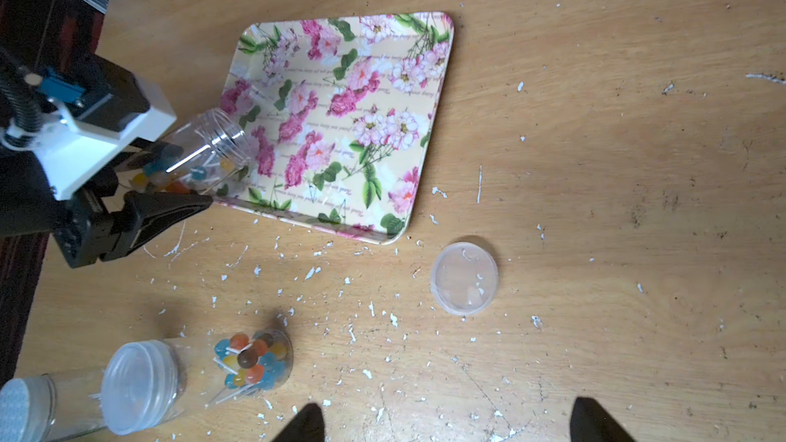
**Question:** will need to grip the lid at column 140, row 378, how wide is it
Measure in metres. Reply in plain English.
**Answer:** In reality, the lid at column 140, row 378 is 0.054 m wide.

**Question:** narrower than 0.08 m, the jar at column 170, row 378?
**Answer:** yes

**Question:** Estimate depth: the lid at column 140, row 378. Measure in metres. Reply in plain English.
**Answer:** The lid at column 140, row 378 lies at roughly 0.222 m from the camera.

